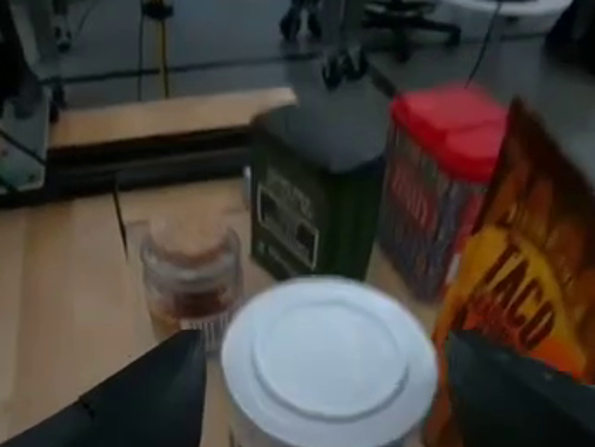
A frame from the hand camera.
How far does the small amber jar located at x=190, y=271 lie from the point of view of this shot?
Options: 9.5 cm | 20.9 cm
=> 20.9 cm
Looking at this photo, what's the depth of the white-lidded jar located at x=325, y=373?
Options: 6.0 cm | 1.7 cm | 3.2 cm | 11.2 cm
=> 11.2 cm
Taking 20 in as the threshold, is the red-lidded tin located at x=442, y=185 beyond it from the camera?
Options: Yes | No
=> No
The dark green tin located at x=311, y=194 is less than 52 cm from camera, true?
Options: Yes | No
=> Yes
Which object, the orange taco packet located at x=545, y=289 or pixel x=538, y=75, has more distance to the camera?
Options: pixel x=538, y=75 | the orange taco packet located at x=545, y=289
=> pixel x=538, y=75
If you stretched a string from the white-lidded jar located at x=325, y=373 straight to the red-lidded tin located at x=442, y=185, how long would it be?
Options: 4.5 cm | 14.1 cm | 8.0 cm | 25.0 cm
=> 14.1 cm
